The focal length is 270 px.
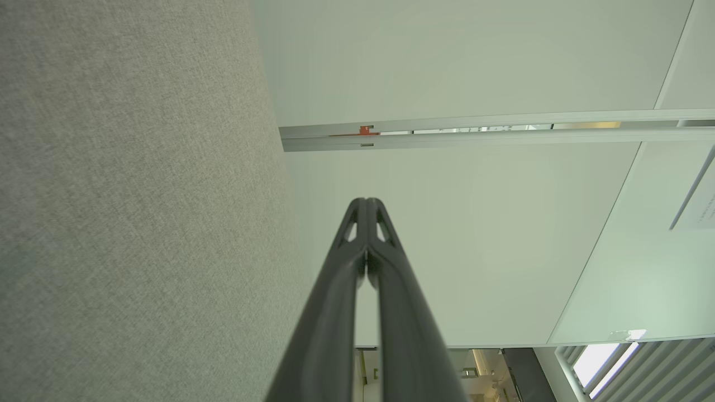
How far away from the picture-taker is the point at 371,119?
0.704 m

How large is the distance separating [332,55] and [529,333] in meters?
1.212

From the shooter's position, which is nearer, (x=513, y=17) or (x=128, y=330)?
(x=128, y=330)

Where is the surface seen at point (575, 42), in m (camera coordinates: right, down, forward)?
(0.479, -0.327, 0.582)

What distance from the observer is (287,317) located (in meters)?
0.401

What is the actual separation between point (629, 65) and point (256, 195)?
0.840m

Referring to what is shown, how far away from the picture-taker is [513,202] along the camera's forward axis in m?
0.788

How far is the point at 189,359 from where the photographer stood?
7.90 inches

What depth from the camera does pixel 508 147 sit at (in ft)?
2.339

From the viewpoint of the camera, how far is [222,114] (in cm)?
25.5

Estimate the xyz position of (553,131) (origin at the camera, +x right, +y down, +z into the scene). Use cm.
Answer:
(49.5, -14.9, 67.9)

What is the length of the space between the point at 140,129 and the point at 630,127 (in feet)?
3.154

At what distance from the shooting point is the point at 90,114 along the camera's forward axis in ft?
0.445

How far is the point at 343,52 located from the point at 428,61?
19.7 cm

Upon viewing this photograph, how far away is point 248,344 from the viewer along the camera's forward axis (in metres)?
0.285

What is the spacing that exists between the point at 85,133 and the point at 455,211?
811 millimetres

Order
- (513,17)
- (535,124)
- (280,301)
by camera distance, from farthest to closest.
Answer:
1. (535,124)
2. (513,17)
3. (280,301)

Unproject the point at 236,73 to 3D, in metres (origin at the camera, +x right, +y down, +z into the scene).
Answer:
(-0.128, -0.124, 0.287)

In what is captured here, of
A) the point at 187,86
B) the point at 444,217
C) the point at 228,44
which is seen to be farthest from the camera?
the point at 444,217

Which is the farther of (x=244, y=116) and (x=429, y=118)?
(x=429, y=118)

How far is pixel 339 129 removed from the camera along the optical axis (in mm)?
723

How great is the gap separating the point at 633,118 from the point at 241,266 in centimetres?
92.0

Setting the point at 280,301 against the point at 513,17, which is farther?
the point at 513,17
